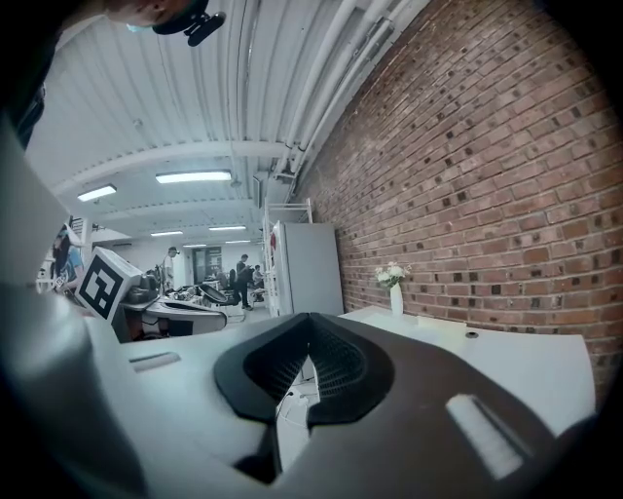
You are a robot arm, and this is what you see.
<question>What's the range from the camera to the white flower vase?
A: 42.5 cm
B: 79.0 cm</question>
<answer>B</answer>
